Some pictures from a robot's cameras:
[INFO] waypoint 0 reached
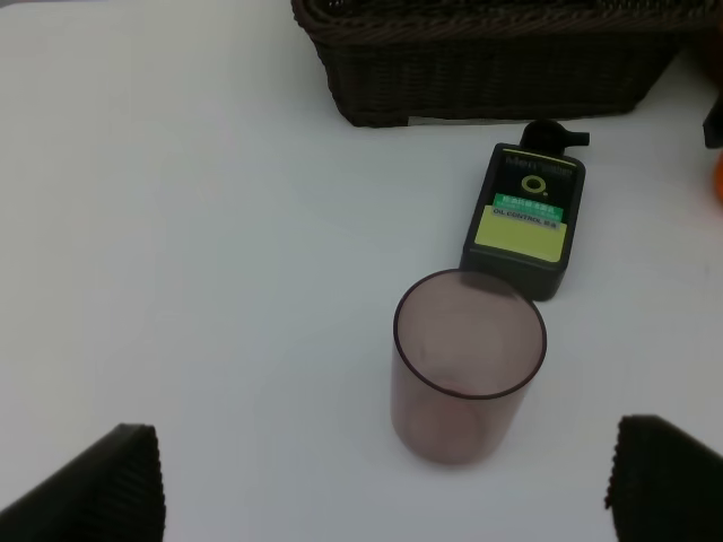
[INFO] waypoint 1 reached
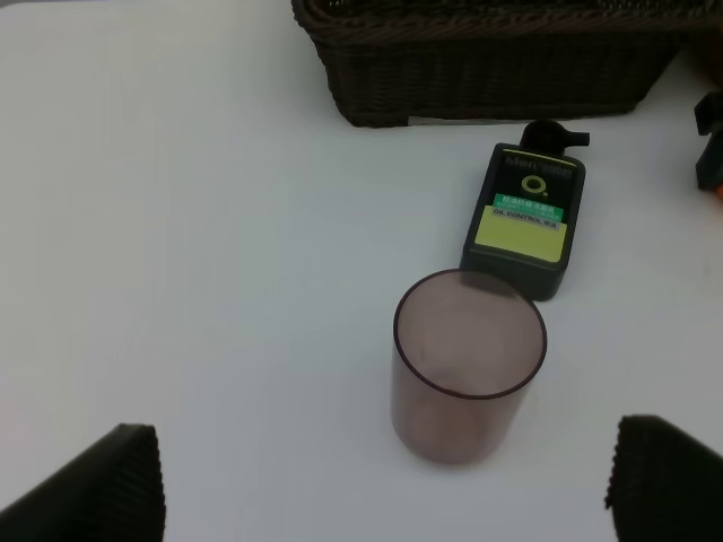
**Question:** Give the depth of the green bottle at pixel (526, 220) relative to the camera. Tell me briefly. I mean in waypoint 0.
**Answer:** 17.0 inches from the camera.

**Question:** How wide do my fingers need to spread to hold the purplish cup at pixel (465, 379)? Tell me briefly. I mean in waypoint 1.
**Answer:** roughly 2.5 inches

